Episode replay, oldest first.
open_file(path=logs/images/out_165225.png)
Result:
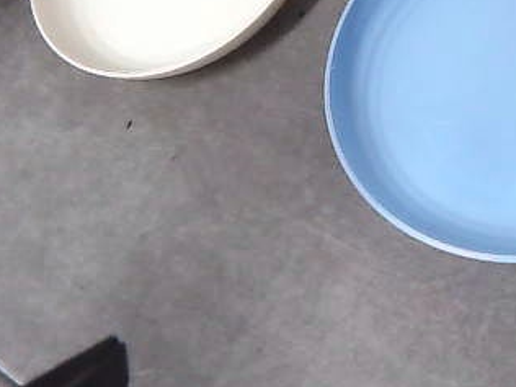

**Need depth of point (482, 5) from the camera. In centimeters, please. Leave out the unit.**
36.6

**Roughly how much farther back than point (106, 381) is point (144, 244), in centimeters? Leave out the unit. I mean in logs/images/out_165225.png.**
30.0

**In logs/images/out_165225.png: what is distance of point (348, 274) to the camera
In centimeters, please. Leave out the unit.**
35.8

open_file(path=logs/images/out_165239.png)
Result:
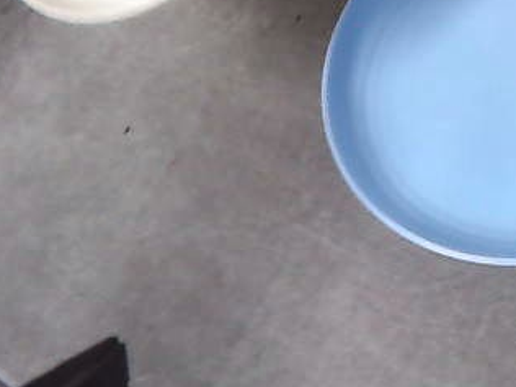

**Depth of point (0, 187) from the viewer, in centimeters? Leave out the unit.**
48.6

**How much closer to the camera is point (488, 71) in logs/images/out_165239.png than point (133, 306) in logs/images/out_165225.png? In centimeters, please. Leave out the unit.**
5.5

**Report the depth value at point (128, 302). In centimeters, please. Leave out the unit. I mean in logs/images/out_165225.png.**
41.0

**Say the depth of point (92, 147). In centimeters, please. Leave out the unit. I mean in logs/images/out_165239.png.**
46.3

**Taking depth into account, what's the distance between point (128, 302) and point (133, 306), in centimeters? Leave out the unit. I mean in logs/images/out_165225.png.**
0.4

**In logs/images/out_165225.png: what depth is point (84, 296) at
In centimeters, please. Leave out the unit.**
42.5

